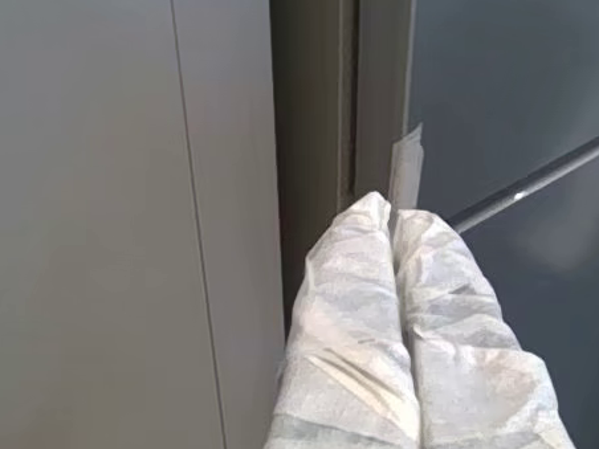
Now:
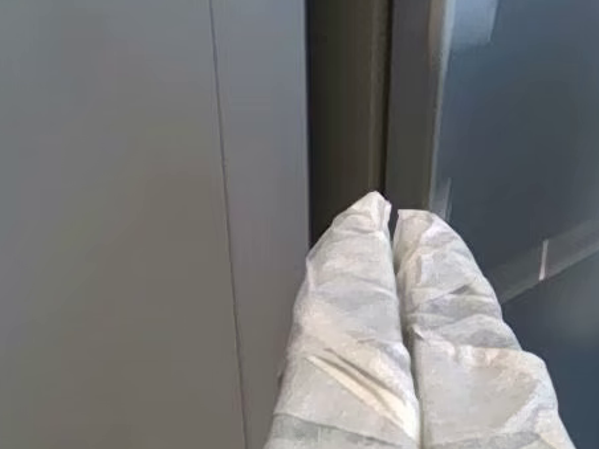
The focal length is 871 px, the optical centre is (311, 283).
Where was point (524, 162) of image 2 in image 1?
[499, 79]
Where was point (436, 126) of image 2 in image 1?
[403, 41]
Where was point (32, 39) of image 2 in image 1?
out of view
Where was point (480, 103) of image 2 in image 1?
[451, 16]
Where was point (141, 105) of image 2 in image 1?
[79, 22]
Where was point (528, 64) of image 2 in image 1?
out of view
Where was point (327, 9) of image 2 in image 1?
out of view
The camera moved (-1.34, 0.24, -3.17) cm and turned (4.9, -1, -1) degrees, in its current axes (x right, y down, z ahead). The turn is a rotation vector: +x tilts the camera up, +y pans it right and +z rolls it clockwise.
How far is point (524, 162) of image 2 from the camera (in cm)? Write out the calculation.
Match in image 1: (499, 79)
Lens distortion: small
With the camera's turn undone = (499, 79) rotated by (-4.9, 1, 1) degrees = (515, 159)
Shift in x = 515 - 524 = -9 px, too small to triangulate
Depth ≈ 61.4 cm
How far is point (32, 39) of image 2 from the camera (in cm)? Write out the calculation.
Match in image 1: out of view, so can't triangulate
Depth ≈ 44.2 cm
